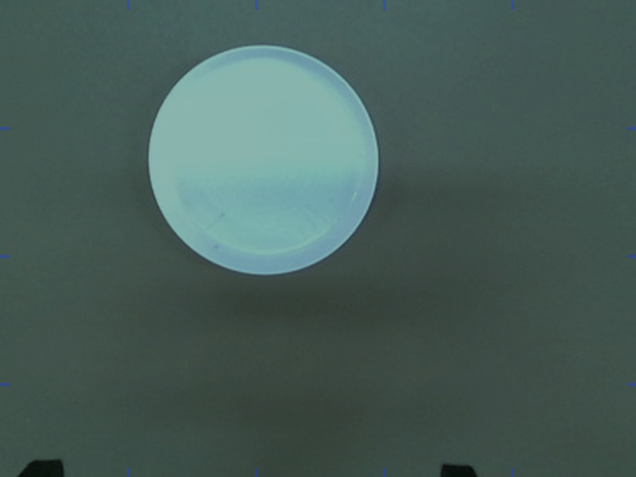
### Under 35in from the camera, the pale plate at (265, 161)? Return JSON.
{"value": true}

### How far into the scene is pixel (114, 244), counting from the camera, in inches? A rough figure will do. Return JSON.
{"value_in": 22}

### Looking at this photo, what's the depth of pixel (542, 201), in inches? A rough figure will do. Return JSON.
{"value_in": 22}

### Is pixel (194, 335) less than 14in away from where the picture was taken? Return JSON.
{"value": false}

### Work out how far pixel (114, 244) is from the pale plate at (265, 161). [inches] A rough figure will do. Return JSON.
{"value_in": 6}

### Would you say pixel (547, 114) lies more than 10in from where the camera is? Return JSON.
{"value": true}

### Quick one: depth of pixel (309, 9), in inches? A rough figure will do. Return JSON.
{"value_in": 20}

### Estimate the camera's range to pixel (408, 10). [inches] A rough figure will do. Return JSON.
{"value_in": 20}

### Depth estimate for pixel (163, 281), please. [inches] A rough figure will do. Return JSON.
{"value_in": 22}

